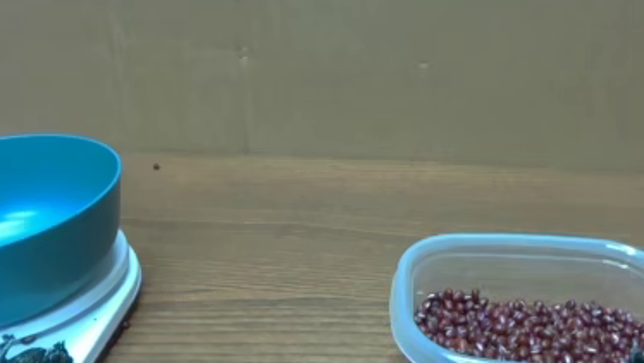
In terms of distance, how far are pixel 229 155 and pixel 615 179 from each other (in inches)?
16.71

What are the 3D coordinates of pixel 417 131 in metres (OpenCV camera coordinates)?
(0.105, -0.055, 0.610)

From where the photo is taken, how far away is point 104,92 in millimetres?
644

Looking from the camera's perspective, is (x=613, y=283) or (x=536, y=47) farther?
(x=536, y=47)

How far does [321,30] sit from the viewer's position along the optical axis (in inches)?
22.74

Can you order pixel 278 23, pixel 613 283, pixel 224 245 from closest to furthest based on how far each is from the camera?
1. pixel 613 283
2. pixel 224 245
3. pixel 278 23

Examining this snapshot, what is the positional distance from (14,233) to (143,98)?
0.863 ft

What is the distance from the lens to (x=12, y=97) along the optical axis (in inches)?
26.14

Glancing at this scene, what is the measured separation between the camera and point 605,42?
1.771 feet

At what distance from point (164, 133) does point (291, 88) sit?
0.16m

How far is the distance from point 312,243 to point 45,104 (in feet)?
1.28

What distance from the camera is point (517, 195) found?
549mm

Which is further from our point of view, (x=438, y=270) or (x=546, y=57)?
(x=546, y=57)

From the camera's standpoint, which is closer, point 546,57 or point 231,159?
point 546,57

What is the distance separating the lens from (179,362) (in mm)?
355

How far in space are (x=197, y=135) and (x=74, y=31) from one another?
0.558 ft

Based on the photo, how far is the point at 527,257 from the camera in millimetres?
338

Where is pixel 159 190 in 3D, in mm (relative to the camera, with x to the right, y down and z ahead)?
(-164, 8, 575)

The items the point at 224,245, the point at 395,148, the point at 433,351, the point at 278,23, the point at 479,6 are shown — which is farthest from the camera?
the point at 395,148

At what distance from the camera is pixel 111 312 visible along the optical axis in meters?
0.37

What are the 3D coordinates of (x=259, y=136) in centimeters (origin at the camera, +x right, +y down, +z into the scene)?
(-7.1, -5.1, 64.0)

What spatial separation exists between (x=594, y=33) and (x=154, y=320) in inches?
18.86

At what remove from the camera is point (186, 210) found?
1.746ft
